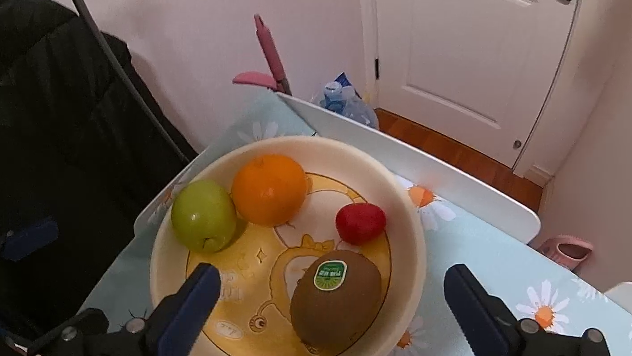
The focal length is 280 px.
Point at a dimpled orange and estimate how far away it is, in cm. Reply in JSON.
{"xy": [269, 190], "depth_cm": 18.7}
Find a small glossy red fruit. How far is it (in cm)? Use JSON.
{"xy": [359, 223], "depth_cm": 18.3}
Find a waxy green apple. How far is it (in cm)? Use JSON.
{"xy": [203, 215], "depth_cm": 17.5}
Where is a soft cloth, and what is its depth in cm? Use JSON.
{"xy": [499, 257], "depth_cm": 17.8}
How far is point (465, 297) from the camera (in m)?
0.085
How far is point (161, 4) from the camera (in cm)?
42.0
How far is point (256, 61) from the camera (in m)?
0.737
